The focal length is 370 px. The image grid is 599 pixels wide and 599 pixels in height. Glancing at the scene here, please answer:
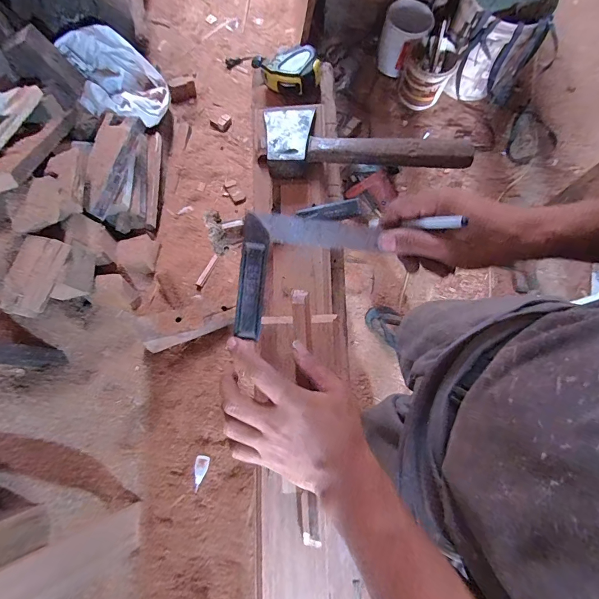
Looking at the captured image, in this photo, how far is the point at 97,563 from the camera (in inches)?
33.51

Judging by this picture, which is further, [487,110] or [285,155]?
[487,110]

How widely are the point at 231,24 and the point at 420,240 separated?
68.19 inches

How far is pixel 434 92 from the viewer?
55.76 inches

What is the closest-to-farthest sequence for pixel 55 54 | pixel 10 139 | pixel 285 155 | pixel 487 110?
pixel 285 155, pixel 10 139, pixel 55 54, pixel 487 110

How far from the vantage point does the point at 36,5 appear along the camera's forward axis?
132.4cm

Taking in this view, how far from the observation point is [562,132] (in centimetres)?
146.6

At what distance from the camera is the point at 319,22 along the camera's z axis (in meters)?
1.365

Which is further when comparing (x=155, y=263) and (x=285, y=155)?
(x=155, y=263)

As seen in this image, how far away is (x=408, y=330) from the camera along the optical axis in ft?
2.609

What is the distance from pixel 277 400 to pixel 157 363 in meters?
0.768

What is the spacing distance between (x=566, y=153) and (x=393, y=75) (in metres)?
0.744

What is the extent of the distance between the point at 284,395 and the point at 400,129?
143.9 centimetres

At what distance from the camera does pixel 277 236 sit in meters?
0.373

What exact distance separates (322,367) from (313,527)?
0.528 ft

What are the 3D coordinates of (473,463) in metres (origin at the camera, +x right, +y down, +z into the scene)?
(0.132, 0.125, 0.283)

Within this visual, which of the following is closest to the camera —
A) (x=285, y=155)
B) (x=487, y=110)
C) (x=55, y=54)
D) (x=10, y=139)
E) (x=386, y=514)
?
(x=386, y=514)

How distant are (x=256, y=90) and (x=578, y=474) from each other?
0.617 meters

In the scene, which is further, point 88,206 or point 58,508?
point 88,206

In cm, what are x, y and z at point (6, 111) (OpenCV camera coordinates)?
(-73.1, -46.8, 92.7)

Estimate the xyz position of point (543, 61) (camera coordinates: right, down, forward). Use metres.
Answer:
(0.939, -0.913, 1.429)

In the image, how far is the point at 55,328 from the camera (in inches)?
37.70

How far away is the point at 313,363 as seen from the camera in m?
0.389
